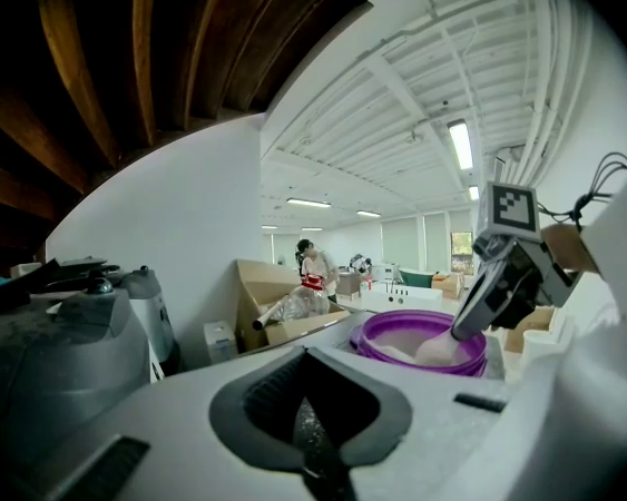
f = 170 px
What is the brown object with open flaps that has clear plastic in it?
It is an open cardboard box.
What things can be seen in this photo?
There is a purple tub, an open cardboard box, a gripper with a square black-and-white marker, ceiling lights and a person in the background.
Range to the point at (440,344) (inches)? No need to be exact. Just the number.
6
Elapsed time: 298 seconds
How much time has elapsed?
298 seconds have elapsed.
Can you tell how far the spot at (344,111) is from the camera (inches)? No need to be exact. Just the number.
59
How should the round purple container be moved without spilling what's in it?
Keep it level and move slowly.
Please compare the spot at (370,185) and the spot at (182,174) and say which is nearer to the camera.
spot at (182,174)
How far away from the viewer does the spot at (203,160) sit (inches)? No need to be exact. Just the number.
42
